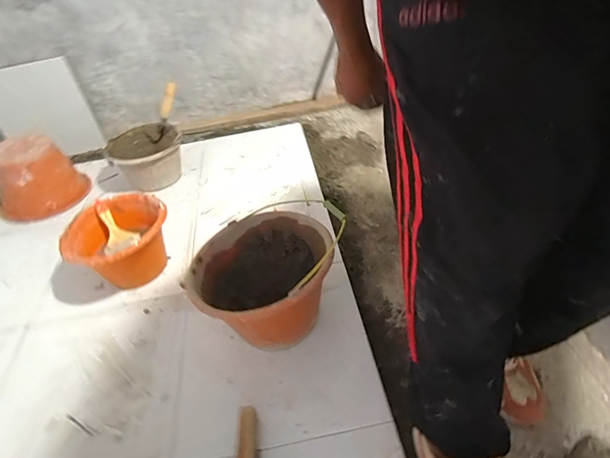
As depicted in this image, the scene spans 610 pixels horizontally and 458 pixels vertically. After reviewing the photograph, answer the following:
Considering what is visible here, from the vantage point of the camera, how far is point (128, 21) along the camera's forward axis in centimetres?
155.4

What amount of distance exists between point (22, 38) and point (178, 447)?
68.58 inches

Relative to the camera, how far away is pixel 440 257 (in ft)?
1.389

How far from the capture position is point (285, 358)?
2.674 ft

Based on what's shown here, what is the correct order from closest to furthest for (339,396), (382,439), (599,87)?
(599,87) < (382,439) < (339,396)

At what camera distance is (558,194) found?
392 millimetres

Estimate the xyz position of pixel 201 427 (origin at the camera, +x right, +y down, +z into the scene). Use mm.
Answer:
(-193, 371, 724)

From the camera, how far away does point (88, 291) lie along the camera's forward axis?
1031mm

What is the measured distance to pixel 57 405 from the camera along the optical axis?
2.627 ft

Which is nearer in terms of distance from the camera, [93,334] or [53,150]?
[93,334]

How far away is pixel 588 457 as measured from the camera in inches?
24.32

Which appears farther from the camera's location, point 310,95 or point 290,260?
point 310,95

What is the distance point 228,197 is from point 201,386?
64.5 cm

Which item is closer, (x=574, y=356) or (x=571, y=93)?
(x=571, y=93)

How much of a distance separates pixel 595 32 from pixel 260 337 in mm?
679

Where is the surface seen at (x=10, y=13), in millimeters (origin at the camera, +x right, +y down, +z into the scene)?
(-1163, -852, 1521)

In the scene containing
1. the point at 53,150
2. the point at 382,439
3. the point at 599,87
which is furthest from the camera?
the point at 53,150

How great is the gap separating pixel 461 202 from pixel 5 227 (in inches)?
59.16

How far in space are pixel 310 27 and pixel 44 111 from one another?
1282mm

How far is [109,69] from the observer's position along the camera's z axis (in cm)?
167.4

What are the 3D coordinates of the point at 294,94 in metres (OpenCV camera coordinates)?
(-0.048, -0.661, 1.873)

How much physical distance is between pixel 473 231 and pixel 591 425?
53.5 centimetres

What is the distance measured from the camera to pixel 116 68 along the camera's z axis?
1678mm
